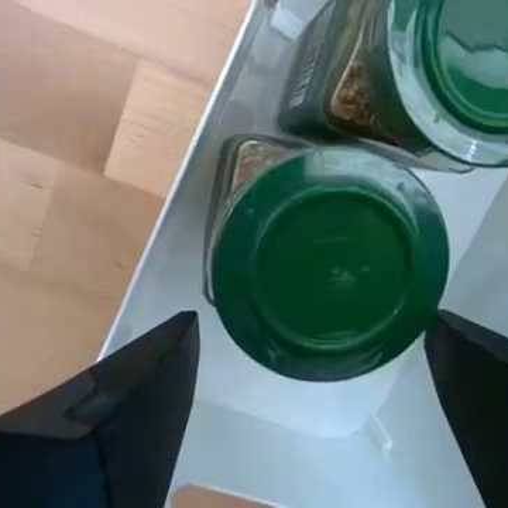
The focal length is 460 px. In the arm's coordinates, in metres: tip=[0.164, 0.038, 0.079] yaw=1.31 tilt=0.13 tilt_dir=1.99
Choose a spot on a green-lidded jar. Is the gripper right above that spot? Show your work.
Green-lidded jar: pixel (463, 82)
Where the gripper would land: (321, 328)
Error right in the picture: about 0.021 m
Error up in the picture: about 0.054 m
Picture right, in the arm's axes = (cos(yaw), sin(yaw)) = (cos(1.31), sin(1.31)) = (0.258, 0.966)
Picture up, in the arm's axes = (-sin(yaw), cos(yaw)) = (-0.966, 0.258)
Move = error right * picture right + error up * picture up = 0.021 * (0.258, 0.966) + 0.054 * (-0.966, 0.258) = (-0.047, 0.034) m
Goal = tip + move = (0.164, 0.038) + (-0.047, 0.034) = (0.117, 0.072) m
Distance to move = sqrt((-0.047)^2 + 0.034^2) = 0.058 m
Lined up (within 0.02 m)? 0.058 >= 0.02, so no
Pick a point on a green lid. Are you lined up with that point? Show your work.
Green lid: pixel (330, 265)
Where the gripper would land: (321, 328)
Error right in the picture: about -0.001 m
Error up in the picture: about 0.020 m
Picture right, in the arm's axes = (cos(yaw), sin(yaw)) = (cos(1.31), sin(1.31)) = (0.258, 0.966)
Picture up, in the arm's axes = (-sin(yaw), cos(yaw)) = (-0.966, 0.258)
Move = error right * picture right + error up * picture up = -0.001 * (0.258, 0.966) + 0.020 * (-0.966, 0.258) = (-0.020, 0.004) m
Goal = tip + move = (0.164, 0.038) + (-0.020, 0.004) = (0.144, 0.042) m
Distance to move = sqrt((-0.020)^2 + 0.004^2) = 0.02040 m
Lined up (within 0.02 m)? 0.02040 >= 0.02, so no
